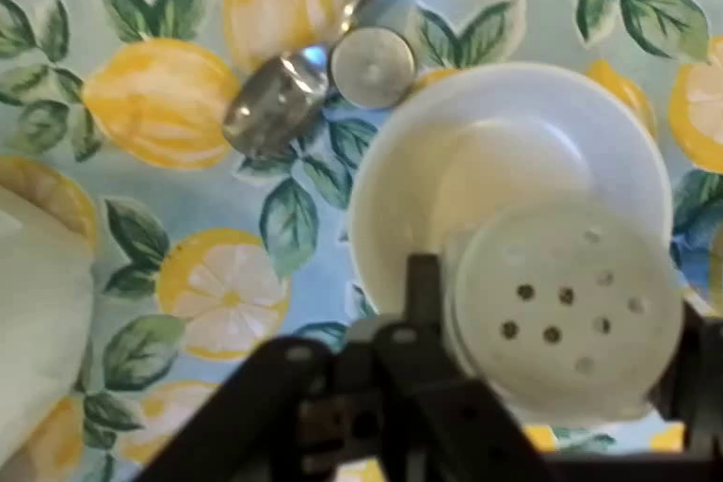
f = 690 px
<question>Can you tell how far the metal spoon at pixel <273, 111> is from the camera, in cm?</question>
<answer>Close to 34.8 cm.</answer>
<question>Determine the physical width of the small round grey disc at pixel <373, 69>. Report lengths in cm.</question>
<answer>Close to 4.3 cm.</answer>
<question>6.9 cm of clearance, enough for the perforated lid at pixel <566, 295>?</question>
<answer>Yep</answer>
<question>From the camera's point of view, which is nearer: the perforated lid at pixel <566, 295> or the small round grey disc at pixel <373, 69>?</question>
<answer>It looks like the perforated lid is nearer.</answer>
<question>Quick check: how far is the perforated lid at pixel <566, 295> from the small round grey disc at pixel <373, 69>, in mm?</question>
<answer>It's about 258 mm.</answer>
